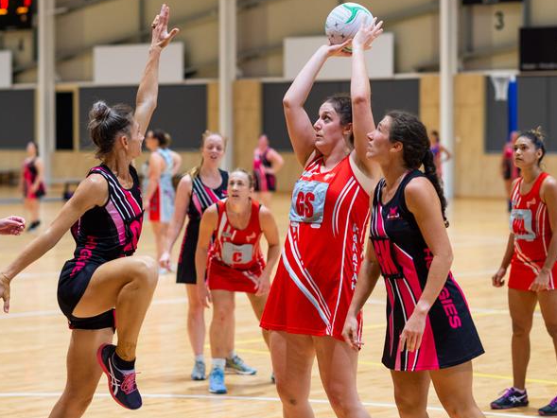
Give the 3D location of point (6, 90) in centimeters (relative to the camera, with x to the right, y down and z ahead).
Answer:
(-915, -399, 5492)

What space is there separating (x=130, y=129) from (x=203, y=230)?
166 inches

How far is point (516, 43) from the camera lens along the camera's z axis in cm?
4272

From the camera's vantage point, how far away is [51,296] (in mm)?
19211

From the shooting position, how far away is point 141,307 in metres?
7.87

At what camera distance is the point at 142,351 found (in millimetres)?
14388

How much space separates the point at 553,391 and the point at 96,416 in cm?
336

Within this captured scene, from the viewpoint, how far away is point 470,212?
3713cm

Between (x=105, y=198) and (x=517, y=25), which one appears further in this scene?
(x=517, y=25)

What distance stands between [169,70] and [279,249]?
38779mm

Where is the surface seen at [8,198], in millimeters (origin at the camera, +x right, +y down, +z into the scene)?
(-7536, -304, 45725)

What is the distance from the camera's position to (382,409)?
11.1 m

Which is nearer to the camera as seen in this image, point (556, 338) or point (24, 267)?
point (24, 267)

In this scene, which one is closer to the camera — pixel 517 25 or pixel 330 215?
pixel 330 215

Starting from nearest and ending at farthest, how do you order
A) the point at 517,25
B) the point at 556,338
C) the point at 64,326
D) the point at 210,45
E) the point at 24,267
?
the point at 24,267, the point at 556,338, the point at 64,326, the point at 517,25, the point at 210,45

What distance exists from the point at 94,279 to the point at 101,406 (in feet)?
12.1

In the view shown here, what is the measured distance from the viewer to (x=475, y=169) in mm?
44155

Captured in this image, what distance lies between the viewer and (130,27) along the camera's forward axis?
52.1m

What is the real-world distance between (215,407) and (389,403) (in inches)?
47.6

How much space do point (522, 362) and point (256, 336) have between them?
4646 mm

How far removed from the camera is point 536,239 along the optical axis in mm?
11284

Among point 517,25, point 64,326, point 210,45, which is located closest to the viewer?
point 64,326

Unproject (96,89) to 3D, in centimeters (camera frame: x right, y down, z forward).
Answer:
(-581, -383, 5229)
